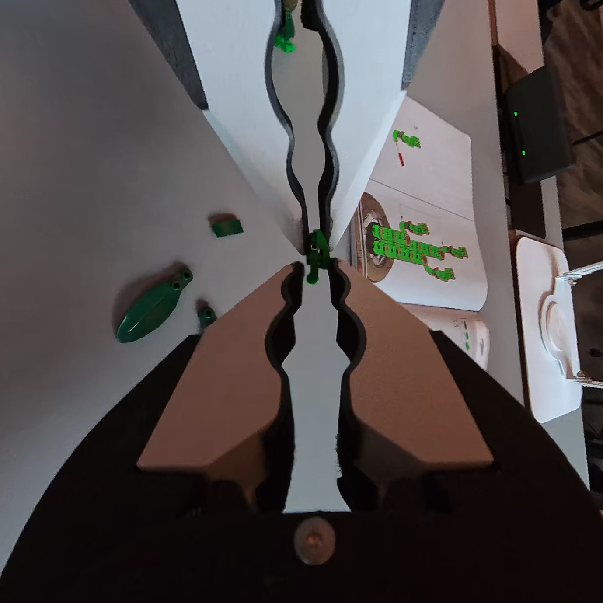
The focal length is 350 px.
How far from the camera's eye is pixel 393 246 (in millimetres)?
281

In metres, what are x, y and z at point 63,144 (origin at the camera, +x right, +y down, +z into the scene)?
(-0.108, -0.072, 0.167)

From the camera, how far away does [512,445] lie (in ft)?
0.214

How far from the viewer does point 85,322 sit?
0.543 ft

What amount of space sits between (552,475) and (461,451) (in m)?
0.015

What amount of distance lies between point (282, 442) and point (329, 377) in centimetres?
16.7

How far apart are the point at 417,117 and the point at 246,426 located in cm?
34.6

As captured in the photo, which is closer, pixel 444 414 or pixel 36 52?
pixel 444 414

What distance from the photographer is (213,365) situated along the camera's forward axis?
3.43 inches

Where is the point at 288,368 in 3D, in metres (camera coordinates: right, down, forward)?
(-0.007, 0.043, 0.222)

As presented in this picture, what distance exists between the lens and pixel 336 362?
9.61 inches

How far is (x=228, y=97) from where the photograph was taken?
4.05 inches

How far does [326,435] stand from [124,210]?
17.8 centimetres

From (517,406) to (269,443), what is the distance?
0.052 meters

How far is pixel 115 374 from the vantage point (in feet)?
0.557

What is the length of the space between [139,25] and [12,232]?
0.422 feet

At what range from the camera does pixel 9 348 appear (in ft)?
0.492

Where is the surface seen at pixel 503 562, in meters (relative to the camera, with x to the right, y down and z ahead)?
(0.028, 0.036, 0.047)

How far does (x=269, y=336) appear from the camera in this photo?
9.5 cm
